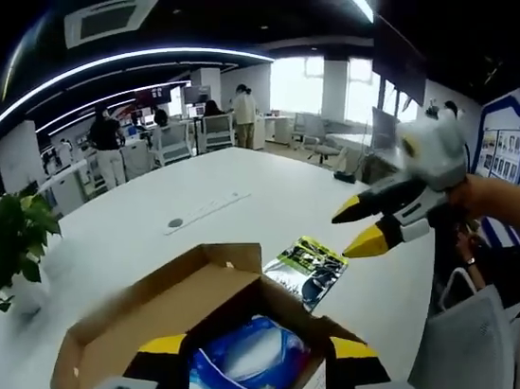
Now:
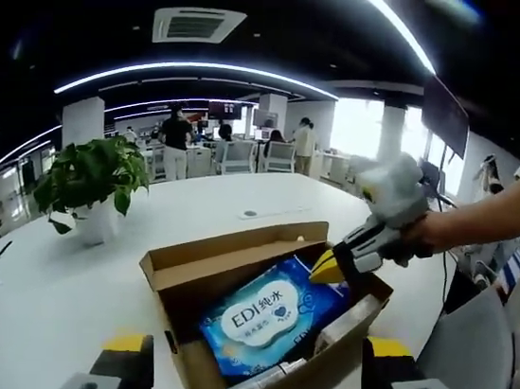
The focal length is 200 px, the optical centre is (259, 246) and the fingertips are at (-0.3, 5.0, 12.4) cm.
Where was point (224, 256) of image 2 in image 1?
[146, 309]
